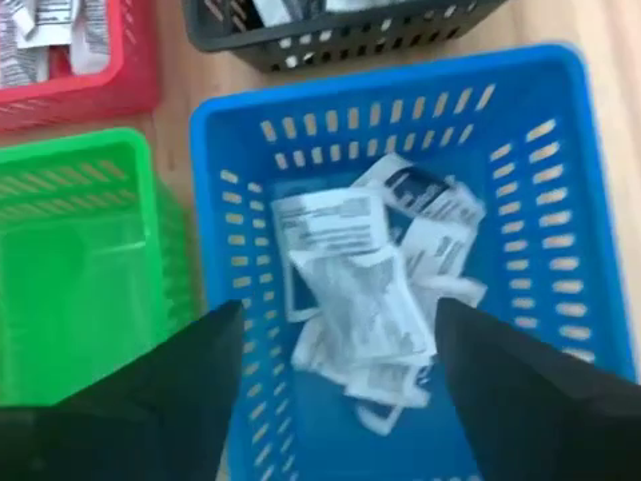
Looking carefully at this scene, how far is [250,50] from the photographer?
143 mm

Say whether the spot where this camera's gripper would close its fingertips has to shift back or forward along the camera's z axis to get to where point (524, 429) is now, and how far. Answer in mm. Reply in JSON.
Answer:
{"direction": "back", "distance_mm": 37}

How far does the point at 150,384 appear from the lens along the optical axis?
0.061 metres

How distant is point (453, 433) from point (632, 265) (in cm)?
9.6

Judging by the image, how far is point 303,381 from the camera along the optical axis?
173mm

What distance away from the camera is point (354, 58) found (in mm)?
180

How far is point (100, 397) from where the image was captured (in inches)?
2.21

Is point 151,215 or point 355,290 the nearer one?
point 151,215

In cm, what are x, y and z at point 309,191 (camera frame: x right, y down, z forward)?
(-0.5, -2.0, 17.6)

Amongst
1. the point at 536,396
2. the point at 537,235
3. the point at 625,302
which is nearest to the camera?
the point at 536,396

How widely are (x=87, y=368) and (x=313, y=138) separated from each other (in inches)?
5.37

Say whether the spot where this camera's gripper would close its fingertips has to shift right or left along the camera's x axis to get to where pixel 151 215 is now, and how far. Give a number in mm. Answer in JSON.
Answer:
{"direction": "left", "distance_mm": 56}

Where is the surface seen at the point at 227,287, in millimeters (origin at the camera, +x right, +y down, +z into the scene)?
(-28, 14, 128)

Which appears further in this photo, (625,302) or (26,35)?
(26,35)

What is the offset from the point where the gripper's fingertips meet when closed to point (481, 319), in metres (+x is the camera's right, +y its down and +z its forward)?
(0.027, -0.002, -0.017)

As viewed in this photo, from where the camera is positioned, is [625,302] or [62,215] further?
[62,215]

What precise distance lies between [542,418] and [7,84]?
0.228 metres

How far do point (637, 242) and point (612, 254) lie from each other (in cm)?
7.1

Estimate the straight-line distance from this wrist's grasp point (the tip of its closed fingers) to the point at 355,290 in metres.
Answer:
0.046

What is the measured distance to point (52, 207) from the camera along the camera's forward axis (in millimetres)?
172

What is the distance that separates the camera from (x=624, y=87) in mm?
176

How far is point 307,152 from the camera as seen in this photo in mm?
160

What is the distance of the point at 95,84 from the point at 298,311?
105 mm

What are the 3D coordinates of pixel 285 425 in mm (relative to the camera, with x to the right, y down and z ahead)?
(-13, 70, 162)

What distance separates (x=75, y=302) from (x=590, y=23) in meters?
0.244

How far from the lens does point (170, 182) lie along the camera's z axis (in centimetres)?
18.5

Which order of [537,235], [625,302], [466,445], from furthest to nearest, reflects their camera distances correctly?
[466,445], [537,235], [625,302]
